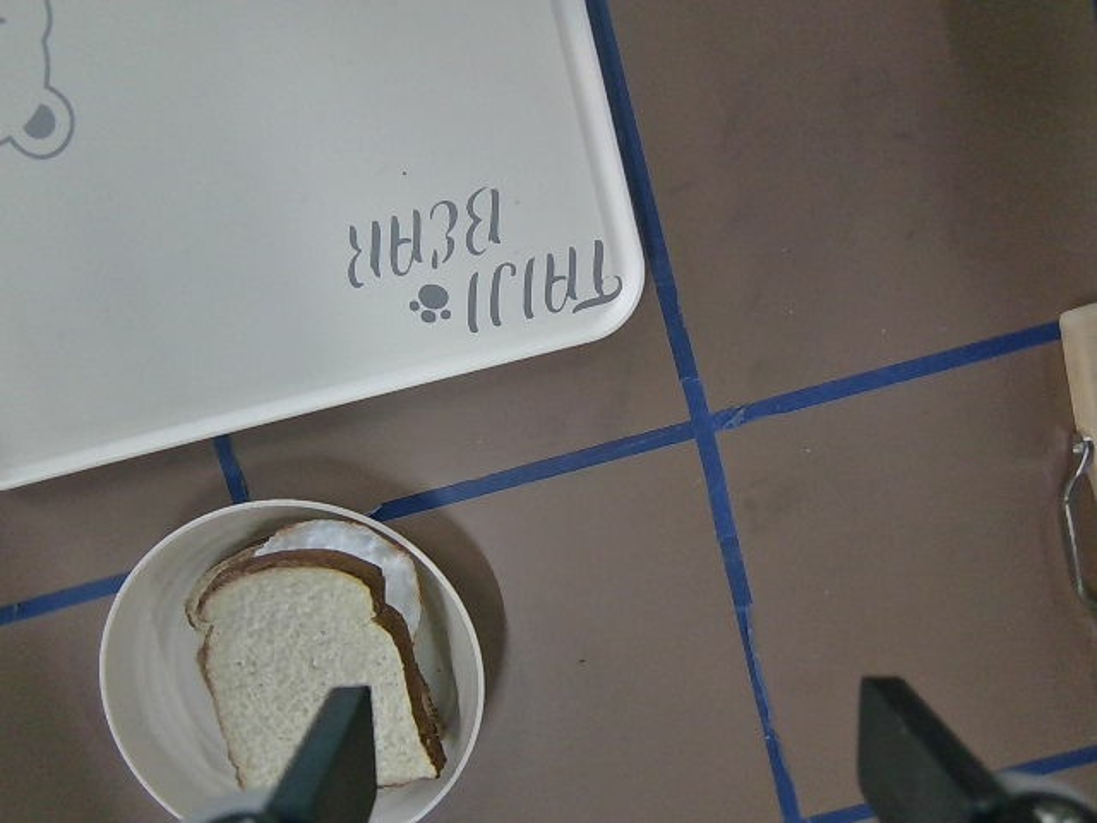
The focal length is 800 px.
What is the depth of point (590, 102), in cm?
38.6
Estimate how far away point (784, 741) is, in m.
0.44
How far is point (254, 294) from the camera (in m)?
0.40
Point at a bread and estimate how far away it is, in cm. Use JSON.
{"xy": [299, 624], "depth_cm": 38.2}
